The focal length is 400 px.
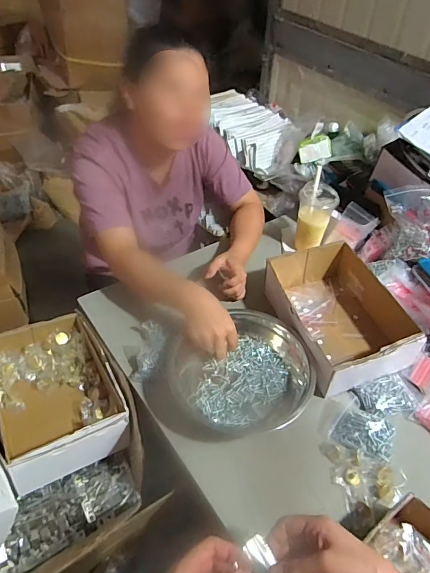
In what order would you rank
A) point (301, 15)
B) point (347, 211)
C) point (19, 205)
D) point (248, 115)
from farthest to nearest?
point (19, 205)
point (248, 115)
point (301, 15)
point (347, 211)

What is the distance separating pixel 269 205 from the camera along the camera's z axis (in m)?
1.29

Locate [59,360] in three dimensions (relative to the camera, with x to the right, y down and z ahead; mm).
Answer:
(-318, 154, 846)

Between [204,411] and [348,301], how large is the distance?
0.42m

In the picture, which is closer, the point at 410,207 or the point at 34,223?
the point at 410,207

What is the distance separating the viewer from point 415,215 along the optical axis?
0.88m

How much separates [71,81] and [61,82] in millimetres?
66

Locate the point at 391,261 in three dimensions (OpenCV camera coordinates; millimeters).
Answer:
(394, -56, 884)

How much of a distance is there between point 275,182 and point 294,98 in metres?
0.40

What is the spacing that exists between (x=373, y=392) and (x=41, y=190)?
208.5 cm

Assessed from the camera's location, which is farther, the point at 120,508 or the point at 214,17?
the point at 214,17

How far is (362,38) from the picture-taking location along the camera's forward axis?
1123mm

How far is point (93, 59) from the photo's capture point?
6.965 ft

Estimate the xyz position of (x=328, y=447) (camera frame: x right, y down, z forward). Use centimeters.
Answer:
(18.9, 26.6, 65.5)

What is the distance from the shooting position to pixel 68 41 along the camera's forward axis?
2.03m

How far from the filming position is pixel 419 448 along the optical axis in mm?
669

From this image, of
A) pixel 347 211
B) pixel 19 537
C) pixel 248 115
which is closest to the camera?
pixel 19 537

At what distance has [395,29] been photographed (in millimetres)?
1059

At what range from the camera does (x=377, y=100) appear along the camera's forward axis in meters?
1.18

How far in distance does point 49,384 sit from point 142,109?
0.59m

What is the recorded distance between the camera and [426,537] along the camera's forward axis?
55.3cm

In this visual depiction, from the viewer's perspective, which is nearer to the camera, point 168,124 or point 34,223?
point 168,124

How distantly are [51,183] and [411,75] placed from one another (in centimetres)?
187.0
